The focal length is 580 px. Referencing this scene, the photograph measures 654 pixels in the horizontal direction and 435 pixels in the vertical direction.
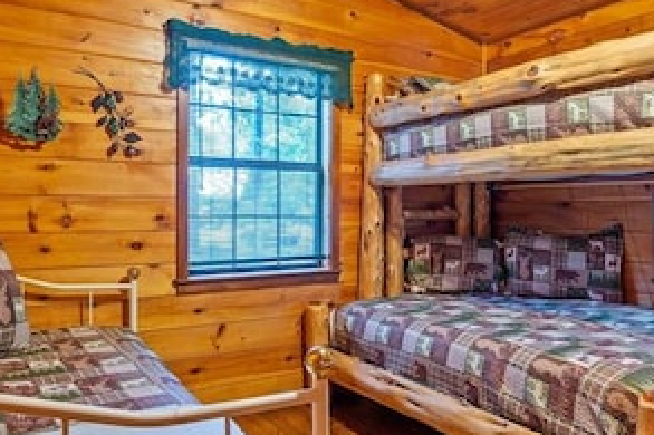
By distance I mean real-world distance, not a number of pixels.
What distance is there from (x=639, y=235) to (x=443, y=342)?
1.36 meters

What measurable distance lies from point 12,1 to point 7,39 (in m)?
0.17

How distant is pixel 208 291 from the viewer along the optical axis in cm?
302

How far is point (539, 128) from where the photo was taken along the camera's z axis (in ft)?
7.32

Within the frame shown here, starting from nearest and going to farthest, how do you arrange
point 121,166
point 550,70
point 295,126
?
point 550,70
point 121,166
point 295,126

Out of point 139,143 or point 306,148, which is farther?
point 306,148

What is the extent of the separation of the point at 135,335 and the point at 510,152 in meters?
1.71

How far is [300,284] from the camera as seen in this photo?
3273 mm

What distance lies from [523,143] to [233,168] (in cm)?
155

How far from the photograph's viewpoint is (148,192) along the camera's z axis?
2889mm

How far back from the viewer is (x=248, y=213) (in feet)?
10.6

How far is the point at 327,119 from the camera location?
3.35 metres

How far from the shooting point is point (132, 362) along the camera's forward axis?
202cm

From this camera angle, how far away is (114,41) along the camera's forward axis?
2.80 m

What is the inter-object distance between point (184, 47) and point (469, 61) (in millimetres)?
1870

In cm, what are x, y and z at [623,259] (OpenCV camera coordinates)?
(159, 22, 300)

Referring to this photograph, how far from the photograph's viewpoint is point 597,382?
67.9 inches

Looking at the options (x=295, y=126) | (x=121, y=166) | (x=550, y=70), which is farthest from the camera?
(x=295, y=126)

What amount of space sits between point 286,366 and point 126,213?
3.87 ft

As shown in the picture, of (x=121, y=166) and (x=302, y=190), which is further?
(x=302, y=190)

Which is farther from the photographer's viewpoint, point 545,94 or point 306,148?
point 306,148

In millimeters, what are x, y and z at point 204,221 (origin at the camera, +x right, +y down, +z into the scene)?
(-624, 22, 3091)

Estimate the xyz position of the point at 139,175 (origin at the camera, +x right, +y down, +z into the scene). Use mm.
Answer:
(-883, -204, 2865)
